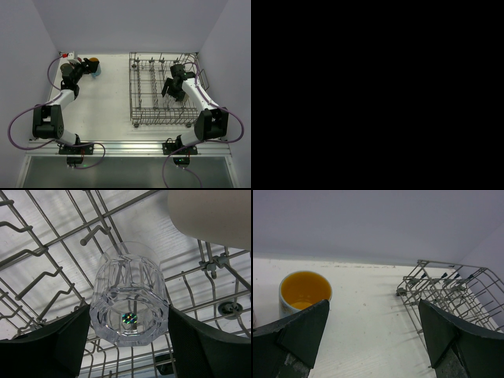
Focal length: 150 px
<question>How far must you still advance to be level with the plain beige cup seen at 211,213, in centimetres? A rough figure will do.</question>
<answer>Looks like 2 cm.</answer>
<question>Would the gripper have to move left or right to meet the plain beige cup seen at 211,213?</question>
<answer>Hmm, right.</answer>
